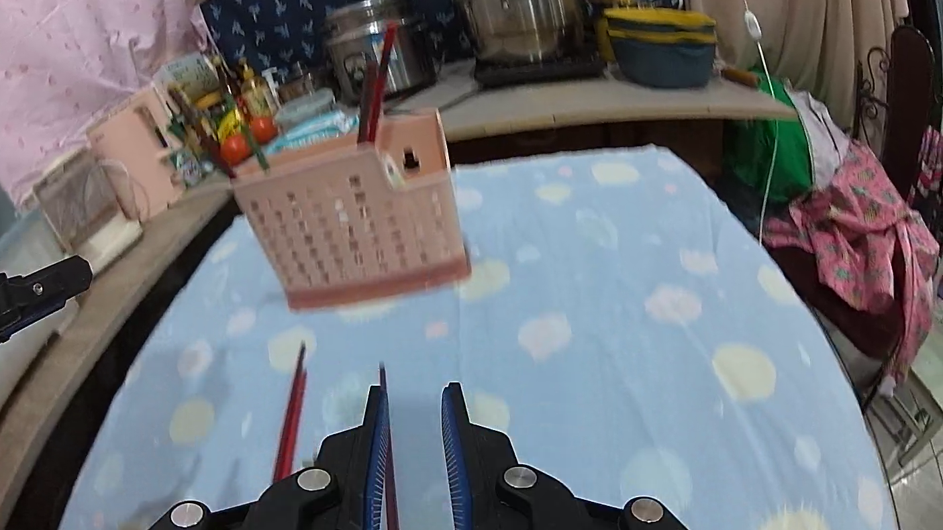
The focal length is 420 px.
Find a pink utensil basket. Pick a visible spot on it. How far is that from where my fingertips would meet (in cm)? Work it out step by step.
Where the fingertips would meet: at (416, 411), depth: about 12.9 cm
Pink utensil basket: at (352, 222), depth: about 33.9 cm
Forward = object depth - fingertip depth = 33.9 - 12.9 = 21.0 cm
Right of the fingertips: about -5.2 cm
Down from the fingertips: about -9.8 cm
Distance = sqrt(forward^2 + right^2 + down^2) = sqrt(21.0^2 + (-5.2)^2 + (-9.8)^2) = 23.8 cm
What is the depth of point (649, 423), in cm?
22.1
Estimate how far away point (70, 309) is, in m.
0.47
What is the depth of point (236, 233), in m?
0.59
